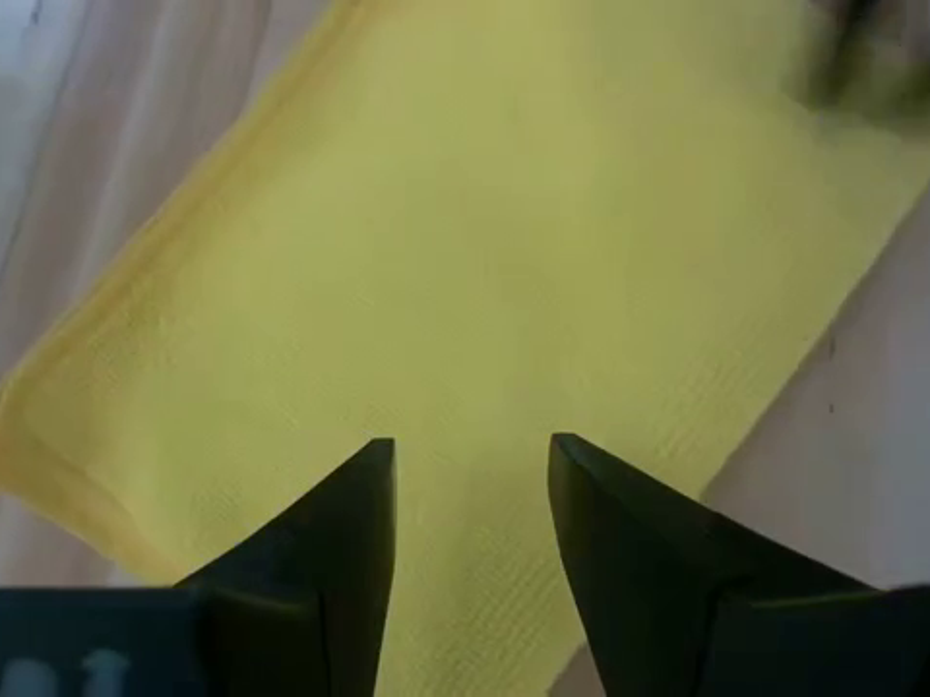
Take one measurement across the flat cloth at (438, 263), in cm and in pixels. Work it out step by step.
Real size: about 16.3 cm
Edges: (244, 113), (712, 477)
Apparent size = sqrt((712 - 244)^2 + (477 - 113)^2) = 593 px
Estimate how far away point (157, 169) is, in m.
0.21
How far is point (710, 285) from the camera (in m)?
0.14
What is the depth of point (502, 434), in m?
0.15
